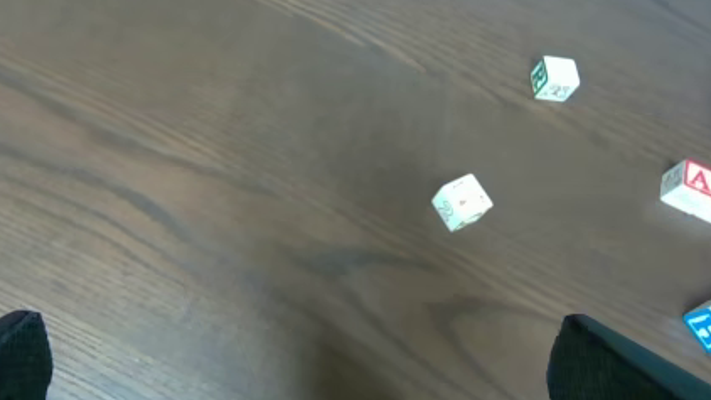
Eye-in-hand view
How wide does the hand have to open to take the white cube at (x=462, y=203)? 40 mm
